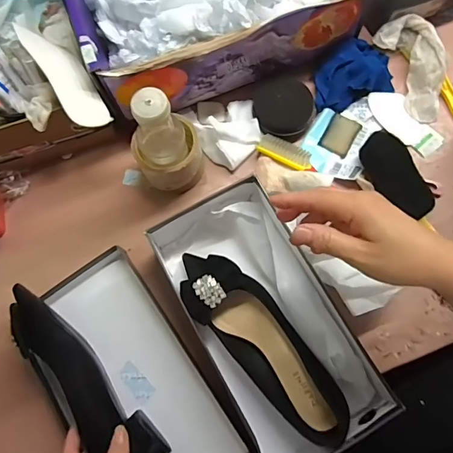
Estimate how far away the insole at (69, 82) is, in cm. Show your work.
Endpoints: (23, 26), (89, 128)
True span ≈ 15.5 cm
Span in pixels = sqrt((89 - 23)^2 + (128 - 26)^2) = 121 px
Focal length ≈ 410 px
Depth = focal length * true span / span in pixels = 410 * 15.5 / 121 = 52.5 cm
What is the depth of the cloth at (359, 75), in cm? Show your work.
Endpoints: (313, 76), (392, 77)
True span ≈ 11.9 cm
Span in pixels = sqrt((392 - 313)^2 + (77 - 76)^2) = 79 px
Depth = focal length * true span / span in pixels = 410 * 11.9 / 79 = 61.8 cm
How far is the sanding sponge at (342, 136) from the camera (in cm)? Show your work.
Endpoints: (349, 118), (331, 152)
True span ≈ 5.8 cm
Span in pixels = sqrt((349 - 331)^2 + (152 - 118)^2) = 38 px
Depth = focal length * true span / span in pixels = 410 * 5.8 / 38 = 62.6 cm
